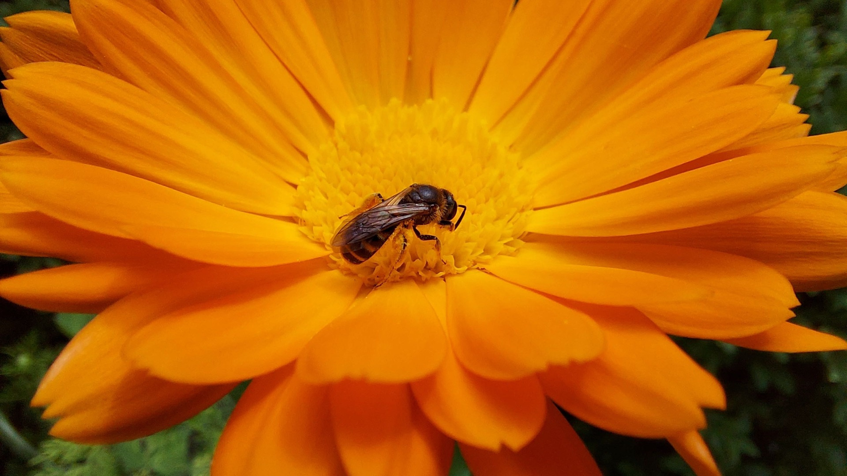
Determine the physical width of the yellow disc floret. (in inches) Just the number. 0.6
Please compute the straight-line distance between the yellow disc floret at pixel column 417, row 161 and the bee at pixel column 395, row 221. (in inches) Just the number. 0.4
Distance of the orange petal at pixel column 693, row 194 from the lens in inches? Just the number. 1.8
